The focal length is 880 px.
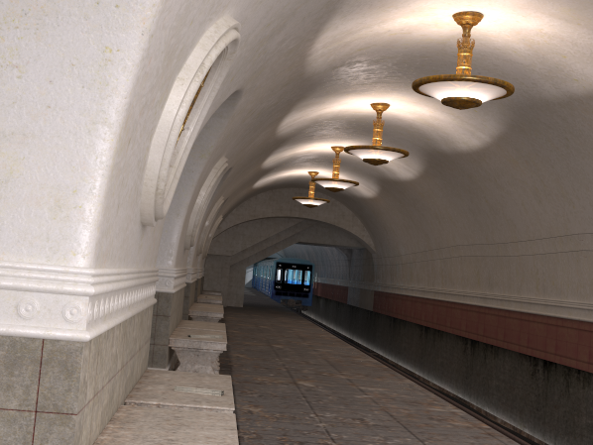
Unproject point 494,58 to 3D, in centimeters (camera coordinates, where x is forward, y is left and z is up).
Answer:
(1018, -228, 189)

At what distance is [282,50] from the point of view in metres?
7.66

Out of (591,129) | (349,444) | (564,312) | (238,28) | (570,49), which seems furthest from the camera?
(564,312)

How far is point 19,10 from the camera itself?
119 inches

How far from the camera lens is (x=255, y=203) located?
27.8 metres

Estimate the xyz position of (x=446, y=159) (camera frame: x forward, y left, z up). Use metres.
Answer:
(15.73, -2.68, 1.13)

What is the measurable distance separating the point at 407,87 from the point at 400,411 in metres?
5.20

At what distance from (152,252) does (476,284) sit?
12.6m

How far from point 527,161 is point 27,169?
10.6 m

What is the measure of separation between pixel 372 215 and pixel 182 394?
68.1 ft

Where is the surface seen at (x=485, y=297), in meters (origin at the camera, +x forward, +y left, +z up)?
(16.84, -3.60, -1.43)

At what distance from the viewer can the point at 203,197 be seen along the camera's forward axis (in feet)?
33.7

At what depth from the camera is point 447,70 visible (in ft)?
36.5

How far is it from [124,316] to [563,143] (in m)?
8.40

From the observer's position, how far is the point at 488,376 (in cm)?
1667

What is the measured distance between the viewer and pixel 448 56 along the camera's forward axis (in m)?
10.5

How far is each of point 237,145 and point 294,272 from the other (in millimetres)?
34330

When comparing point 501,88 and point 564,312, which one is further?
point 564,312

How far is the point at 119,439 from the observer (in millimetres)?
3756

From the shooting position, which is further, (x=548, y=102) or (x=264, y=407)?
(x=548, y=102)

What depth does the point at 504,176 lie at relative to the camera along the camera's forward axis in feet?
46.1

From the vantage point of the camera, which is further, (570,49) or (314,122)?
(314,122)

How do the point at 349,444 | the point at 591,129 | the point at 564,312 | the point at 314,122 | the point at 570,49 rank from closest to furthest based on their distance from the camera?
the point at 349,444 → the point at 570,49 → the point at 591,129 → the point at 564,312 → the point at 314,122
